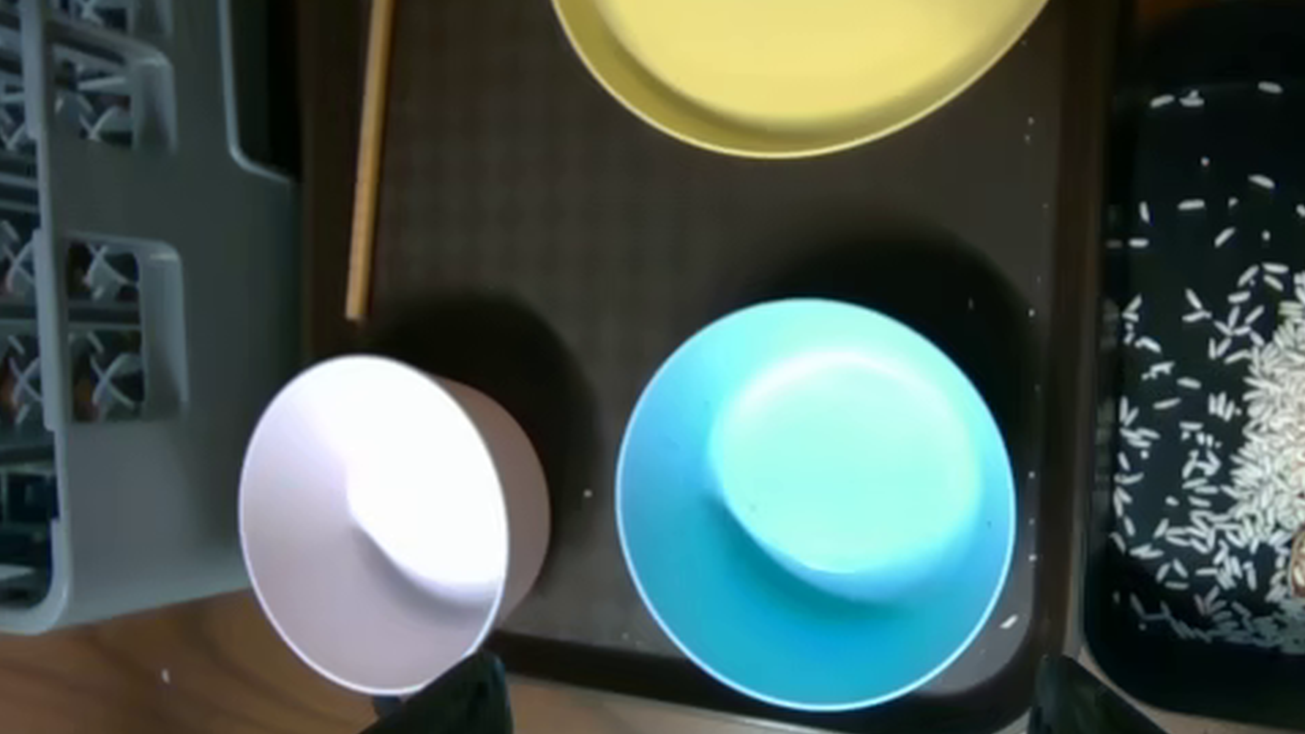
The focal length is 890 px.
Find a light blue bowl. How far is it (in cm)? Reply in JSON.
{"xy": [812, 470], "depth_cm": 29.9}
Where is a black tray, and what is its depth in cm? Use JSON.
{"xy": [582, 236], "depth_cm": 32.8}
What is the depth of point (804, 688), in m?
0.270
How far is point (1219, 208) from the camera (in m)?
0.261
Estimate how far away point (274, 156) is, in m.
0.361
